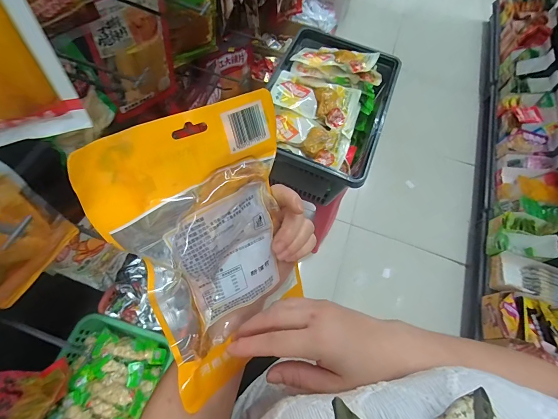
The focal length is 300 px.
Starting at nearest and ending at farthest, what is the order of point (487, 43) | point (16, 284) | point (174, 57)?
1. point (16, 284)
2. point (174, 57)
3. point (487, 43)

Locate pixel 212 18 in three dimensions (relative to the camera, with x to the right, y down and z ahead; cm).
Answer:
(-16.8, -48.6, 76.0)

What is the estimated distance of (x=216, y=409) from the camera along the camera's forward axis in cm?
26.9

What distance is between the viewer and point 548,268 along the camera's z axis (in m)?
1.134

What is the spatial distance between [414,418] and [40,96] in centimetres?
41.1

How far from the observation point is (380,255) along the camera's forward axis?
1.315 m

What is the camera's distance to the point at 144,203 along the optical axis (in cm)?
19.7

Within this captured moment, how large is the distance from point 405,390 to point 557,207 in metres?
1.466

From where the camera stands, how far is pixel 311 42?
0.903m

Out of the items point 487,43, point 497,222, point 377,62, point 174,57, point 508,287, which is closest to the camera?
point 174,57

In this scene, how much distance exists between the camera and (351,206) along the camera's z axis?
4.944 ft

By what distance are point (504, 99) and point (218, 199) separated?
191.8cm

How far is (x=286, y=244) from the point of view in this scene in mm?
270

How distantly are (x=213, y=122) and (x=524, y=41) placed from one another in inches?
89.88

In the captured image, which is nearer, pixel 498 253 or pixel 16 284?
pixel 16 284

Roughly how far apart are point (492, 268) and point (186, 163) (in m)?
1.363

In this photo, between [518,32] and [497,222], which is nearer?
[497,222]

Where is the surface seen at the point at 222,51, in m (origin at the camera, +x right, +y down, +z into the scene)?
(-0.174, -0.484, 0.916)

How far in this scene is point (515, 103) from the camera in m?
1.526

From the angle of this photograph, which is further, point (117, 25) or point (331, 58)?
point (331, 58)

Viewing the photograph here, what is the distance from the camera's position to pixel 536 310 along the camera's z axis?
3.464ft

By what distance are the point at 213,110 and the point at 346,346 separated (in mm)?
202

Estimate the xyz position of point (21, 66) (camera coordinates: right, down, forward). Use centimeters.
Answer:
(-22.7, -12.6, 26.4)
